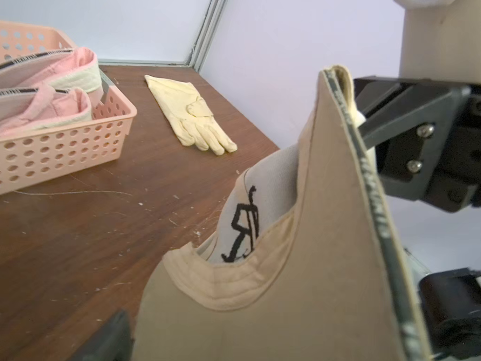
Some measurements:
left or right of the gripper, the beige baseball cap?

right

